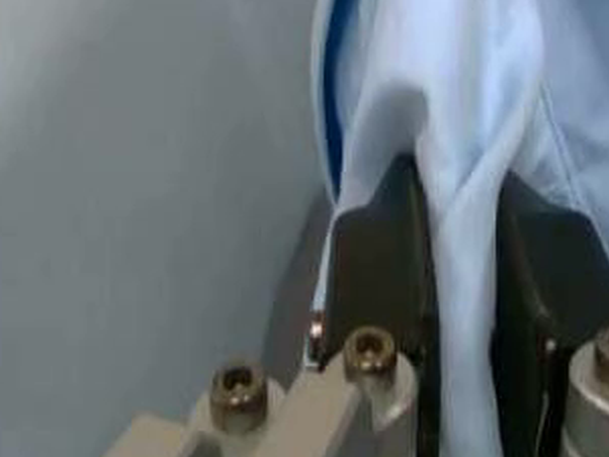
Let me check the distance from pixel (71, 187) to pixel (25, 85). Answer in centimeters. 6.8 centimeters
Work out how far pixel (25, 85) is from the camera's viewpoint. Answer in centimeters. 54.0 centimeters
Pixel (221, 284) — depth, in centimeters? 72.1 centimeters
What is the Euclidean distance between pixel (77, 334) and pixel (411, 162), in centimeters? 47.4 centimeters
